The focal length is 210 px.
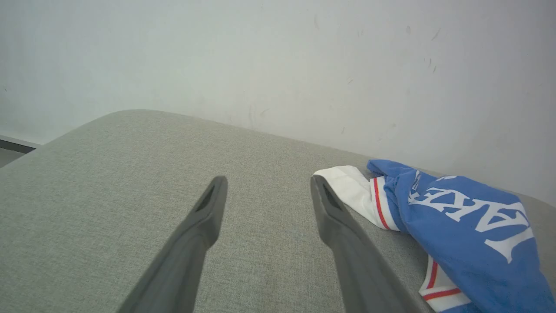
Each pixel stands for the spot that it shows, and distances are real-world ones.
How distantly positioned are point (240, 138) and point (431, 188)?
316 millimetres

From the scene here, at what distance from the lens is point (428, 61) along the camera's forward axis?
0.482m

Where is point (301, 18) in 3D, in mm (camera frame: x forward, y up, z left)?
(471, 329, -53)

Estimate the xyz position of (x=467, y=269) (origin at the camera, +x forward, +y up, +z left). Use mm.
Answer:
(168, -86, -157)

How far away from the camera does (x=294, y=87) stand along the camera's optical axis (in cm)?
55.4

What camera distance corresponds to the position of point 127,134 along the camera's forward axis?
0.358m

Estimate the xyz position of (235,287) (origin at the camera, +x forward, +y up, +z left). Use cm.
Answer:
(18.1, -10.4, 3.6)

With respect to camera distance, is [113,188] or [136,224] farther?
[113,188]

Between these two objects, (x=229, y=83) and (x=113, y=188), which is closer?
(x=113, y=188)

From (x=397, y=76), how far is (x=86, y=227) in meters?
0.629

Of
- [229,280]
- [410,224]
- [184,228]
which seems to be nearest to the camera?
[184,228]

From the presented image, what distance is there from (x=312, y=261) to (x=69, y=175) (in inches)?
12.13

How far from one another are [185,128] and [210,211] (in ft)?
1.236

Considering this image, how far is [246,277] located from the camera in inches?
7.45

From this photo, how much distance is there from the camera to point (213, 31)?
50.9 cm

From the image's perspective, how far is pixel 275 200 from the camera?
0.891ft

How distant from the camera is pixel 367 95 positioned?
0.541m

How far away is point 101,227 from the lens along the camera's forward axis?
8.00 inches

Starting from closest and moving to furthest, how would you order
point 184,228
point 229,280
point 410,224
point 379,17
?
point 184,228 < point 229,280 < point 410,224 < point 379,17

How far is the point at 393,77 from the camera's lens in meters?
0.510

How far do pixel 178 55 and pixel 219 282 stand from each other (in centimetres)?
57.4

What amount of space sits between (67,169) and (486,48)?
0.807m

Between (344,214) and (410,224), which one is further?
(410,224)
